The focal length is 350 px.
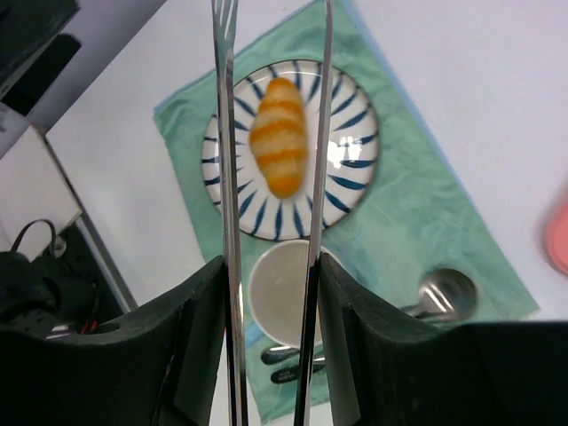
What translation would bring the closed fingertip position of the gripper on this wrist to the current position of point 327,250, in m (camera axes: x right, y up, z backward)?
(0.048, -0.017, -0.209)

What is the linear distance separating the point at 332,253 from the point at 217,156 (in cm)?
17.2

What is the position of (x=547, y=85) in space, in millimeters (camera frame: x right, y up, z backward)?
(239, 119, -316)

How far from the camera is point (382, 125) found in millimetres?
348

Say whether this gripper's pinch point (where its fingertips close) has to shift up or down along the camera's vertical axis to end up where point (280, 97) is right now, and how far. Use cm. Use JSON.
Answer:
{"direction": "up", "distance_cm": 14.0}

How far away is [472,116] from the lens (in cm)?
33.3

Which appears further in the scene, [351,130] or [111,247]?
[111,247]

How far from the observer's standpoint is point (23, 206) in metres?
0.507

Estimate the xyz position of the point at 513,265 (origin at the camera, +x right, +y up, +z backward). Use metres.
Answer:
(0.203, -0.045, -0.309)

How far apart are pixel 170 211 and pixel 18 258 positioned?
16.2cm

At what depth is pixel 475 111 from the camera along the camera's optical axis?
0.332 metres

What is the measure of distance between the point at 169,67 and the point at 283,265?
32.6 cm

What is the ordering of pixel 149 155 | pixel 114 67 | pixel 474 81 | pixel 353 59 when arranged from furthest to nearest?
pixel 114 67 > pixel 149 155 > pixel 353 59 > pixel 474 81

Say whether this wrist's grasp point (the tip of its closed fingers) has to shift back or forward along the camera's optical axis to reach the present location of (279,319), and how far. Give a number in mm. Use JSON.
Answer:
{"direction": "forward", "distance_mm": 130}

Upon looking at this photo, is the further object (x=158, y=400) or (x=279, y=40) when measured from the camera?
(x=279, y=40)

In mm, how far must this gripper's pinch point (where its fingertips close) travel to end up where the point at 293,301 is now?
149

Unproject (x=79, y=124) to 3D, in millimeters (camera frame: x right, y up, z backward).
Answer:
(-293, 129, -493)

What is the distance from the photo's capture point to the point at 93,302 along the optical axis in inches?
16.96

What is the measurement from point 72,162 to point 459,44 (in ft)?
1.650

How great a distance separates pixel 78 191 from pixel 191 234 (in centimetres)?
19.3

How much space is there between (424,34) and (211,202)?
289mm

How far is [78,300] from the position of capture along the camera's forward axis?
41.0cm

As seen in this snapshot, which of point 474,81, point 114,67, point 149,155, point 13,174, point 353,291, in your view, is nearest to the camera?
point 353,291

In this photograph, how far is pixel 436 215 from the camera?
1.082 feet

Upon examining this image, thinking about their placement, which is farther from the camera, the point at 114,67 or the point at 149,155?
the point at 114,67

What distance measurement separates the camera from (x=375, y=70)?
1.172 ft

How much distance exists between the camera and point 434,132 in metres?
0.342
